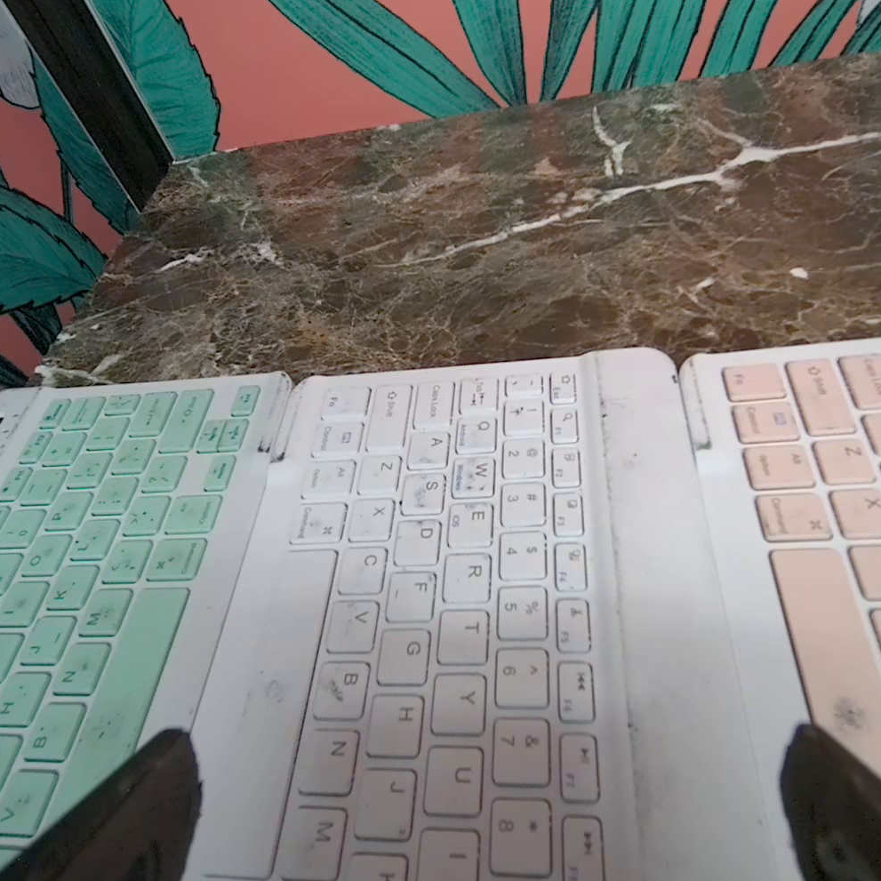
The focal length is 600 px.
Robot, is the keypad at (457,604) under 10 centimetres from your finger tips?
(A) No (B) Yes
B
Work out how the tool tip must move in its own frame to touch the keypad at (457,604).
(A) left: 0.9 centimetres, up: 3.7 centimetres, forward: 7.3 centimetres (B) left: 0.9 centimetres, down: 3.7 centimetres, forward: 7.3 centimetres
B
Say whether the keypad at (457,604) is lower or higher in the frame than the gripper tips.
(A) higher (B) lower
A
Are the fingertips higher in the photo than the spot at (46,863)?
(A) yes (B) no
A
